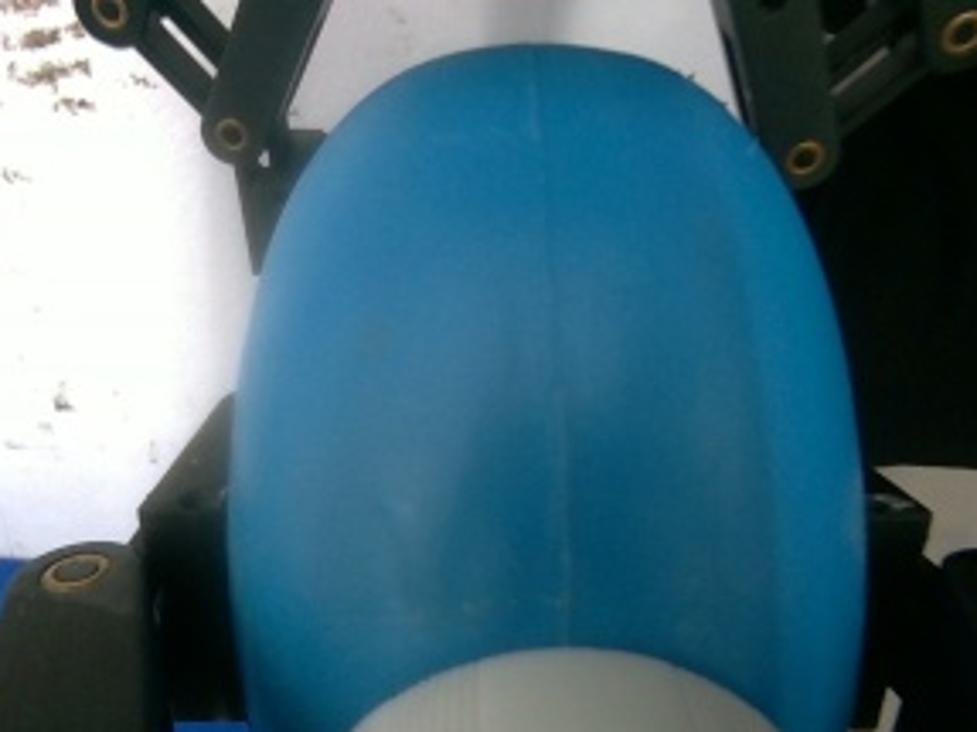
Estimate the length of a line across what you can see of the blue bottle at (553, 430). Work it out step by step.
Physical span ≈ 6.0 cm
Endpoints: (233, 430), (856, 430)
Span in pixels = 856 - 233 = 623 px
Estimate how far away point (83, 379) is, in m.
0.29
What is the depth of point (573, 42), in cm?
22.9
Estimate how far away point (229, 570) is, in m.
0.07
